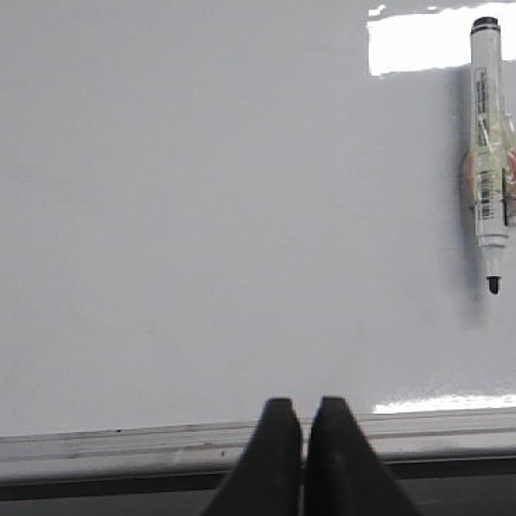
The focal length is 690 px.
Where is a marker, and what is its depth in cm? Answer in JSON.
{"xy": [490, 125], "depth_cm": 32.6}
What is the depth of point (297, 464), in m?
0.091
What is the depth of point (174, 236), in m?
0.340
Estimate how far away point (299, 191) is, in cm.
34.6
